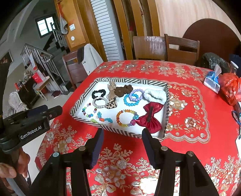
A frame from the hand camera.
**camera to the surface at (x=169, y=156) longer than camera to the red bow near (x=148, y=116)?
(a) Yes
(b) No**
(b)

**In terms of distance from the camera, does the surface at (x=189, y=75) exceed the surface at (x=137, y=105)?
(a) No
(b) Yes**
(b)

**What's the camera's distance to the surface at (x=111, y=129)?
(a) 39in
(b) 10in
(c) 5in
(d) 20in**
(b)

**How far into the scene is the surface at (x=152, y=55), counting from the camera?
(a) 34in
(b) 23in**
(a)

